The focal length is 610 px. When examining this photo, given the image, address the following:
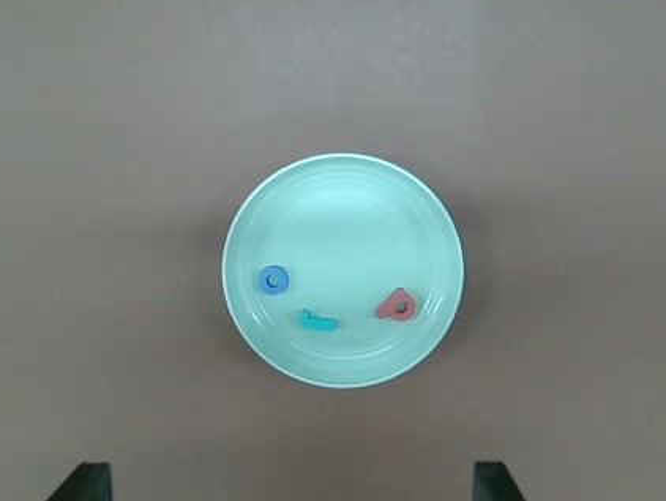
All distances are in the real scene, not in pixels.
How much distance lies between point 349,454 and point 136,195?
0.300 metres

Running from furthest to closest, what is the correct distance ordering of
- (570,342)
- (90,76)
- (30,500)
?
(30,500) > (570,342) > (90,76)

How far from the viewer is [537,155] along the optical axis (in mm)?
503

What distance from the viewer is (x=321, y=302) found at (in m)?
0.529

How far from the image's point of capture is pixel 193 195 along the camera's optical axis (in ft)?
1.696

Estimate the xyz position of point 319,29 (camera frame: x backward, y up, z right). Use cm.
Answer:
(-48.7, 17.7, -1.1)

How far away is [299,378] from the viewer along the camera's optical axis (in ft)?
1.714

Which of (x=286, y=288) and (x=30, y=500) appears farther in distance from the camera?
(x=30, y=500)

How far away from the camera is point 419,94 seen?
496 mm

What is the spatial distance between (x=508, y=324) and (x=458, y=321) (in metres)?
0.044

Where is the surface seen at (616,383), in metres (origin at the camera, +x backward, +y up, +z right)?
(-0.542, -0.118, 0.252)

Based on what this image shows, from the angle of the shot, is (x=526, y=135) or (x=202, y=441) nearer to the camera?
(x=526, y=135)

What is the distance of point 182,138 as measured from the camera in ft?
1.665

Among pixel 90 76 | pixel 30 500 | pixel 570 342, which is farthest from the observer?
pixel 30 500

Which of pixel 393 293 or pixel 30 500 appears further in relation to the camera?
pixel 30 500

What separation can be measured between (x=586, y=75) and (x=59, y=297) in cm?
48.5

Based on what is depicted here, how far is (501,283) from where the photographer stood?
52.6 centimetres

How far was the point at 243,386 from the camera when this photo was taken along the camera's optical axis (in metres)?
0.552

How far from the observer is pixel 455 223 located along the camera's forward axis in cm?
51.7

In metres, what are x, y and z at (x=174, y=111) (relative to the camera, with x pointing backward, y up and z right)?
(-0.503, 0.115, -0.131)

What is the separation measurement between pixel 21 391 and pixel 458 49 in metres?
0.488

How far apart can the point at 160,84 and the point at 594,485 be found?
525 millimetres

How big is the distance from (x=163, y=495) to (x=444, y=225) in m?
0.363
